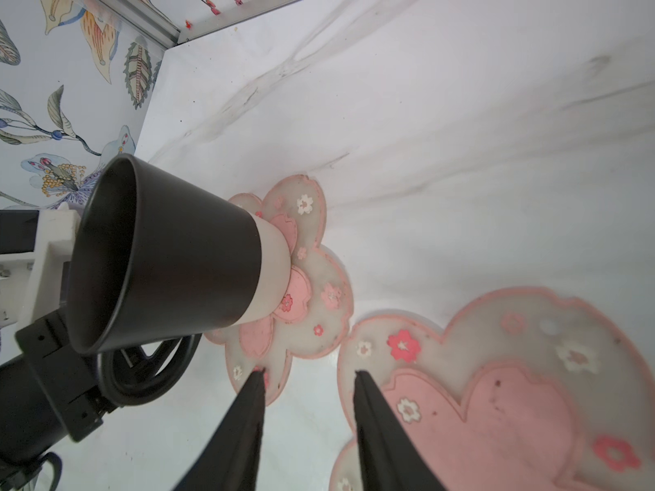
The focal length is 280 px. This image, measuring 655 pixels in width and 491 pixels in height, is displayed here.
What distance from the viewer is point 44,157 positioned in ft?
1.186

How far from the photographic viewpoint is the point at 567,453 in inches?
4.06

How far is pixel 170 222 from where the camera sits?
0.113 metres

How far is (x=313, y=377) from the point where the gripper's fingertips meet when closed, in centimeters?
7.1

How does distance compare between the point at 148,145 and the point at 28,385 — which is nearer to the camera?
the point at 28,385

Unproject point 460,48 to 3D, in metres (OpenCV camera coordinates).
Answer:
(0.069, -0.096, 0.145)

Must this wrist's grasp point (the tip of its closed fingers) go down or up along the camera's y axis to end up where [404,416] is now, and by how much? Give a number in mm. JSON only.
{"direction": "down", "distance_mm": 27}

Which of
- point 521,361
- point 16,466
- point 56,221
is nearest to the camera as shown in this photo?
point 521,361

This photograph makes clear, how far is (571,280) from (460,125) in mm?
78

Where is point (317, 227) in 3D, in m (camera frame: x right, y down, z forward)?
(-0.007, -0.011, 0.178)

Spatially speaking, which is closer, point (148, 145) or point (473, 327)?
point (473, 327)

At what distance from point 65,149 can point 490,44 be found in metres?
0.529

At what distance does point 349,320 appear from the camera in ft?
0.510

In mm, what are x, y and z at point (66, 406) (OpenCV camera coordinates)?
(-132, 76, 131)

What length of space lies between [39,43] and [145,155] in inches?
7.17

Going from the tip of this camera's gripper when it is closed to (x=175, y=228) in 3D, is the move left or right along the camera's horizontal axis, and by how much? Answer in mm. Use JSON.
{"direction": "left", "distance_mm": 60}

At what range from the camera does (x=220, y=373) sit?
20.9 centimetres

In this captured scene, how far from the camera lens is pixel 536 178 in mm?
119

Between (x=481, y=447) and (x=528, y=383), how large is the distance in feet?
0.099

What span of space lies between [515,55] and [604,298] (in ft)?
0.337

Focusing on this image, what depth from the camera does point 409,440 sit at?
68mm

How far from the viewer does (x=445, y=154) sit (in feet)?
0.463

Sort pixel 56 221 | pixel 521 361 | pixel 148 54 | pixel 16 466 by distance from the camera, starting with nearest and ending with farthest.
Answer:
pixel 521 361, pixel 16 466, pixel 56 221, pixel 148 54

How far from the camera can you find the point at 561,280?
0.362 ft

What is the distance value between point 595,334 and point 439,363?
0.054m

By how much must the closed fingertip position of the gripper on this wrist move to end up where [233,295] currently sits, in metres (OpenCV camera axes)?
(-0.044, -0.023, 0.047)
